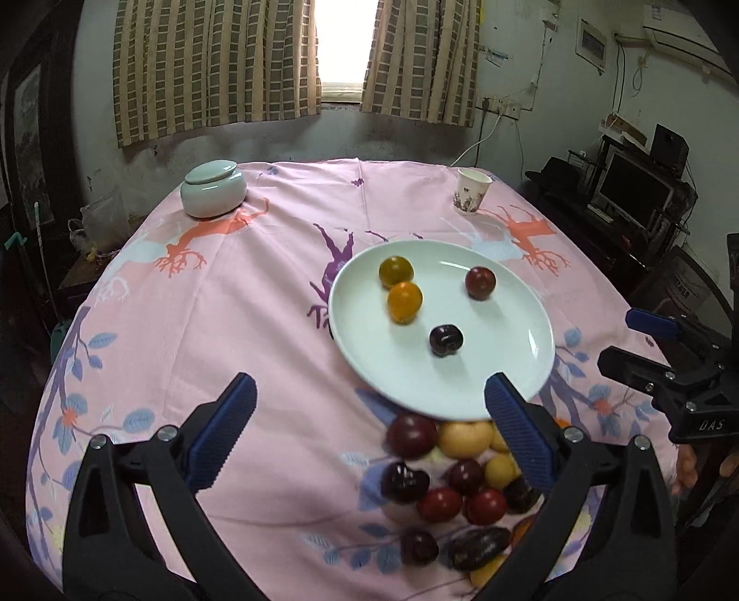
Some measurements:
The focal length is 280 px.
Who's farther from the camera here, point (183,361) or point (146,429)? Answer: Point (183,361)
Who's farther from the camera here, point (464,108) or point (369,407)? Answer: Point (464,108)
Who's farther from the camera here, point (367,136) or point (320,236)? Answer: Point (367,136)
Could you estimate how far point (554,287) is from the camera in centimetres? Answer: ~38.0 centimetres
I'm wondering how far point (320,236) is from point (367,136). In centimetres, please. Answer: ~86.9 centimetres
